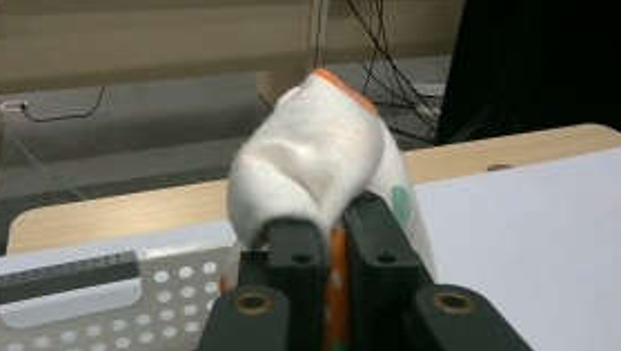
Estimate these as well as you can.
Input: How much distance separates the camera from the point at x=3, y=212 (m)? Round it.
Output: Depth: 1.50 m.
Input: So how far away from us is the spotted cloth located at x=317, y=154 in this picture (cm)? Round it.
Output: Looks like 11 cm.
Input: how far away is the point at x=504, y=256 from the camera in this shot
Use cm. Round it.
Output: Close to 43 cm.
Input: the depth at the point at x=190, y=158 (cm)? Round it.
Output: Close to 186 cm.
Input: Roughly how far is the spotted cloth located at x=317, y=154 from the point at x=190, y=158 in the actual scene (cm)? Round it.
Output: About 182 cm.
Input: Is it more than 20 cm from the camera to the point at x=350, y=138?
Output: No.
